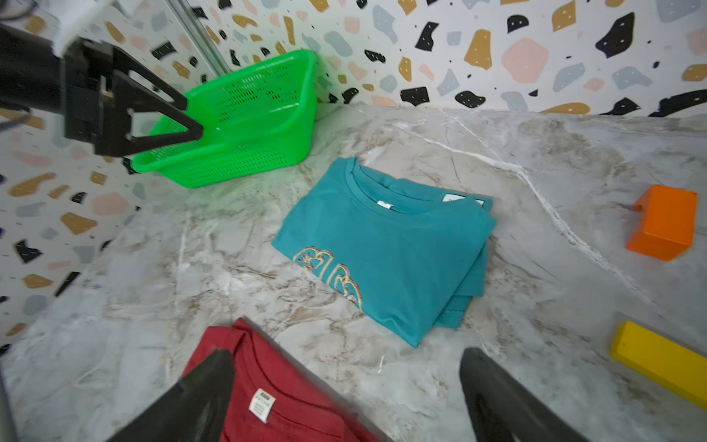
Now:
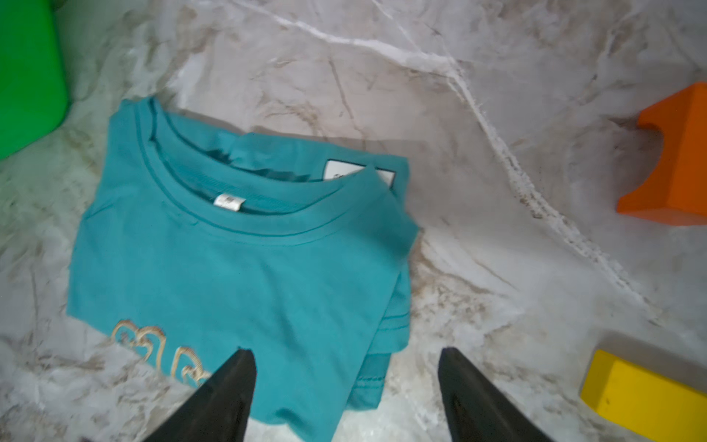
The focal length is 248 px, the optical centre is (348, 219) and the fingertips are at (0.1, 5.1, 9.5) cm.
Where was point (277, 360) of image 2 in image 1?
[396, 284]
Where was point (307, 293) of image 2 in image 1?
[422, 252]
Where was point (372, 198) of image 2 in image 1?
[470, 208]
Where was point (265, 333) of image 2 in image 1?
[393, 268]
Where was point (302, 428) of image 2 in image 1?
[403, 327]
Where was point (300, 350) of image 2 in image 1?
[411, 281]
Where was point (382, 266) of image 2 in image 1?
[471, 242]
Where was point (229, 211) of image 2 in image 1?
[384, 208]
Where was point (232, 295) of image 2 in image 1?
[377, 246]
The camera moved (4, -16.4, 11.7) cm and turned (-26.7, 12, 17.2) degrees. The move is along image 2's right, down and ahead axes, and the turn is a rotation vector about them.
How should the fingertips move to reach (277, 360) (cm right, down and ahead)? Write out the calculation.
Match in image 1: (396, 284)
Lens distortion: small
Without the rotation = (396, 284) rotated by (26.7, -12, -17.2) degrees = (343, 158)
Shift in y = 158 - 360 = -202 px
Pixels from centre = 158 - 219 = -61 px
Depth = (focal length · move down - pixels from centre · move ahead) / shift = (248 · (-16.4) - (-61) · 11.7) / (-202) = (-4067.2 - (-713.7)) / (-202) = -3353.5 / (-202) = 16.6 cm
Right of the camera ≈ -4.8 cm
Down from the camera ≈ 8.8 cm
Offset = (right, down, depth) - fingertips = (-4.8, 8.8, 16.6) - (0.1, 5.1, 9.5) = (-4.9, 3.7, 7.1) cm
Between the fingers? no
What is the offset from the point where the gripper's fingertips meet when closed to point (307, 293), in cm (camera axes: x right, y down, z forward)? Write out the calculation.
Match in image 1: (422, 252)
Lens distortion: small
Without the rotation = (422, 252) rotated by (26.7, -12, -17.2) degrees = (359, 119)
Shift in y = 119 - 293 = -174 px
Pixels from centre = 119 - 219 = -100 px
Depth = (focal length · move down - pixels from centre · move ahead) / shift = (248 · (-16.4) - (-100) · 11.7) / (-174) = (-4067.2 - (-1170)) / (-174) = -2897.2 / (-174) = 16.7 cm
Right of the camera ≈ -2.8 cm
Down from the camera ≈ 4.6 cm
Offset = (right, down, depth) - fingertips = (-2.8, 4.6, 16.7) - (0.1, 5.1, 9.5) = (-2.9, -0.5, 7.2) cm
Between the fingers? no
